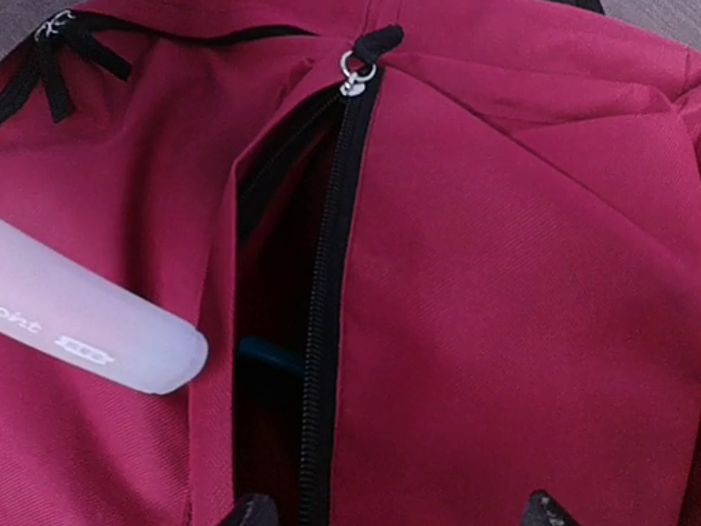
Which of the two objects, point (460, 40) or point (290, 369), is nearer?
point (290, 369)

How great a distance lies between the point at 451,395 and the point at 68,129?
199mm

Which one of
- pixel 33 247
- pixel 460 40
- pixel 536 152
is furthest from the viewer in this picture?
pixel 460 40

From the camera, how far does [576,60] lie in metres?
0.192

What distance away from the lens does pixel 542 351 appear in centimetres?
13.9

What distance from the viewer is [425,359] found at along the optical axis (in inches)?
5.50

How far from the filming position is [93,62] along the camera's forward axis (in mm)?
188

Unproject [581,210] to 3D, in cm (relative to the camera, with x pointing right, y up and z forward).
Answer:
(7.8, 1.8, 14.5)

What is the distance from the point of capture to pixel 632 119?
0.521ft

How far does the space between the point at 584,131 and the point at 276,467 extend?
165 millimetres

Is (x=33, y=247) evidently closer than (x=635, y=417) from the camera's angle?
Yes

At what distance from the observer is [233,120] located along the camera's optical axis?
0.626 ft

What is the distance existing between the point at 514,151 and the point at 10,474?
0.228 m

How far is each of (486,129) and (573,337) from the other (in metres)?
0.076

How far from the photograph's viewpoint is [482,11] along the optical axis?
21.2 cm

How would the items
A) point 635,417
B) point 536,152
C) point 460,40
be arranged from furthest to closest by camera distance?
point 460,40, point 536,152, point 635,417

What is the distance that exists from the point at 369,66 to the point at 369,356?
0.319 ft

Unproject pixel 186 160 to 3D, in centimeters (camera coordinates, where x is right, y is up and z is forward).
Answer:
(-6.9, 4.2, 18.5)

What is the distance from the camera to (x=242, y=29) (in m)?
0.216

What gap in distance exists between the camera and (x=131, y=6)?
0.200 meters

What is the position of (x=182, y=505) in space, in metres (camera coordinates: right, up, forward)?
(-0.060, -0.083, 0.141)

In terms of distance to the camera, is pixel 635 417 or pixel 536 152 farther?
pixel 536 152
